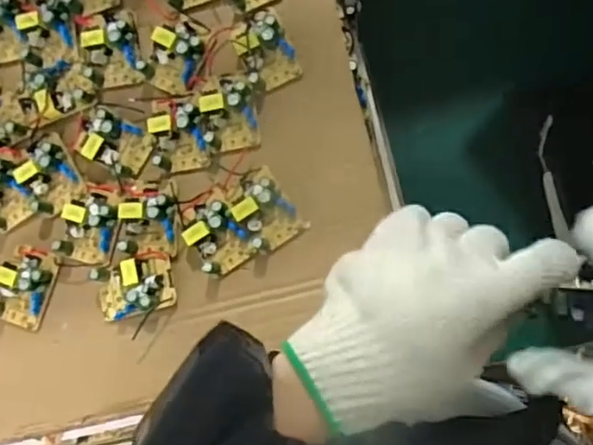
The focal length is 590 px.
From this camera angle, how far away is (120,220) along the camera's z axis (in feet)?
1.296

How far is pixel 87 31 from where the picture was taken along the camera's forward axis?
16.08 inches

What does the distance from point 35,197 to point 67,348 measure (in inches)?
4.12

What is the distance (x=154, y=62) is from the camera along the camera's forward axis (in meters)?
0.412

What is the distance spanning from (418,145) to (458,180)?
4.5 cm

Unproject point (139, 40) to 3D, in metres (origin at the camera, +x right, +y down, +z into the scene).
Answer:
(-0.107, -0.125, 0.416)

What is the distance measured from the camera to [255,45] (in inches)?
15.33

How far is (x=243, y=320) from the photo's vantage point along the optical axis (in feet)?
1.292

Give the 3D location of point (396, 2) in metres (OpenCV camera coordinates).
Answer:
(0.084, -0.183, 0.489)

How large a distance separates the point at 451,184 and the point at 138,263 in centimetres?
25.9

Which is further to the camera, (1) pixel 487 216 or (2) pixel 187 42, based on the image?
(1) pixel 487 216

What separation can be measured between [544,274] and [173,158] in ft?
0.810

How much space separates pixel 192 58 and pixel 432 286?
235 millimetres

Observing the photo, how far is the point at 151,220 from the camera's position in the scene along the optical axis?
39.5 cm

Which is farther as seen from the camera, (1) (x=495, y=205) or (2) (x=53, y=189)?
(1) (x=495, y=205)

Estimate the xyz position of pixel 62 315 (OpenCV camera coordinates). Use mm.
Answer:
(-158, 63, 409)

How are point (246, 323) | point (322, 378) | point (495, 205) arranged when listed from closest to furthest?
point (322, 378) → point (246, 323) → point (495, 205)

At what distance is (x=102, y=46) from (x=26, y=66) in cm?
5.1

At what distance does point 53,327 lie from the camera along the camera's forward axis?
0.410 metres

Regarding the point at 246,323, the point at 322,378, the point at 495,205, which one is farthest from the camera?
the point at 495,205

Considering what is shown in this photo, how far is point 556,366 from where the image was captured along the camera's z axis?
0.243 metres

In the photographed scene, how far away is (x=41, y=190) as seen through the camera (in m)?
0.410

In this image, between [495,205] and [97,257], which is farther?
[495,205]
